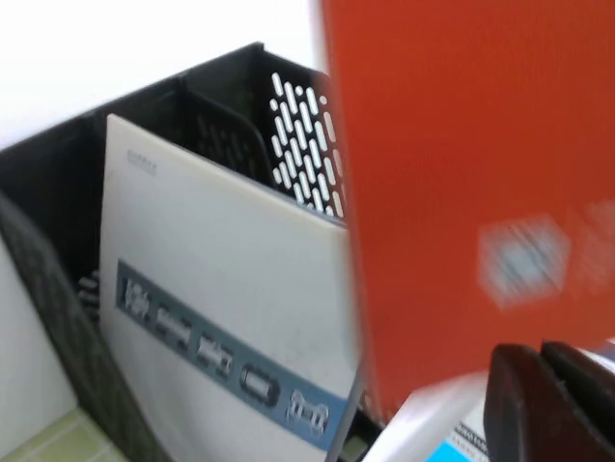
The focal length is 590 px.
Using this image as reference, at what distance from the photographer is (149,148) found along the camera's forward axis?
0.362 metres

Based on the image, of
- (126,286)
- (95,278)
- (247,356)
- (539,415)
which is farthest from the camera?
(95,278)

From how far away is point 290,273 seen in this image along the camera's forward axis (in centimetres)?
32.0

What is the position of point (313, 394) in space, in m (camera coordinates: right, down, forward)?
(0.003, 0.094, 0.337)

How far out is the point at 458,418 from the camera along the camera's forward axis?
357 millimetres

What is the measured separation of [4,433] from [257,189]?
363 mm

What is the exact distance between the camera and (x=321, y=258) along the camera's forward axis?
0.997ft

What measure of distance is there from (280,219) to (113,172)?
0.143 metres

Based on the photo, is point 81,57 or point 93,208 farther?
point 93,208

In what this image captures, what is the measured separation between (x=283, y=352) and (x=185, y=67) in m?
0.250

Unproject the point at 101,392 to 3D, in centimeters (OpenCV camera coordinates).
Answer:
(-15.6, 12.3, 44.7)

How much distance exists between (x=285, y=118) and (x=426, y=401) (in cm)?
26.3

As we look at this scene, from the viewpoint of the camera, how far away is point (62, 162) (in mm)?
422

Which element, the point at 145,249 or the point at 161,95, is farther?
the point at 161,95

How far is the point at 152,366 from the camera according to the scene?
43.4cm

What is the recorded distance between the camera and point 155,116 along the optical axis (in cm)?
46.1

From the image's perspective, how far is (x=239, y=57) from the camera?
49.1cm

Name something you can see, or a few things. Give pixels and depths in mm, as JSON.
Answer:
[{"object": "holder", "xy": [221, 105], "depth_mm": 450}, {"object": "blue strip", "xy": [229, 361], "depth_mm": 372}]
